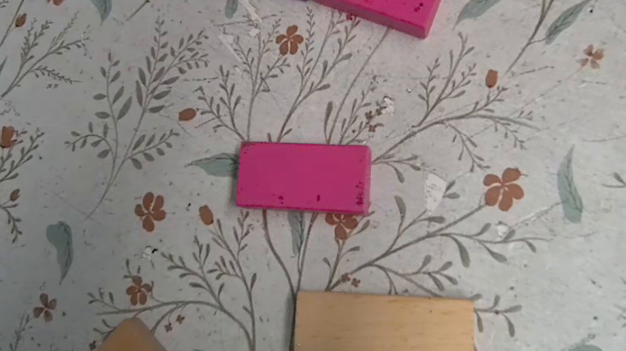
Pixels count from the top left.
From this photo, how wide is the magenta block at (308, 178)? ~2.8 centimetres.
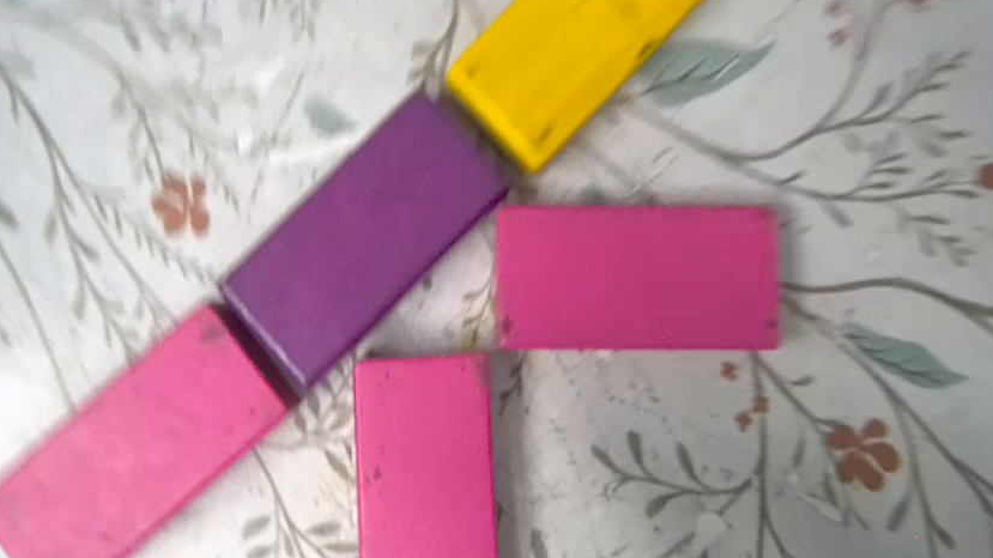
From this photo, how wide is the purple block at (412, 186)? ~2.8 centimetres.
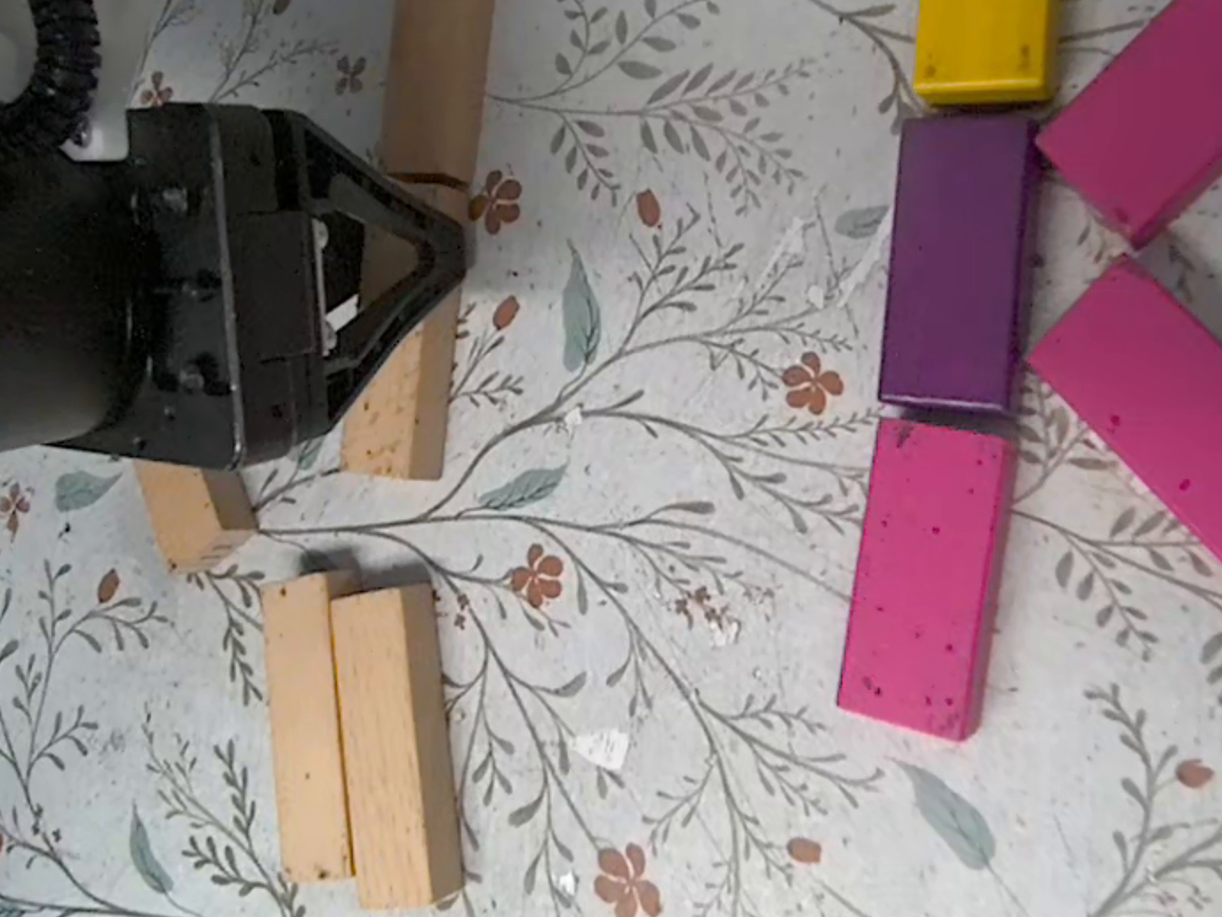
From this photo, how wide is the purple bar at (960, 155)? ~2.9 centimetres.
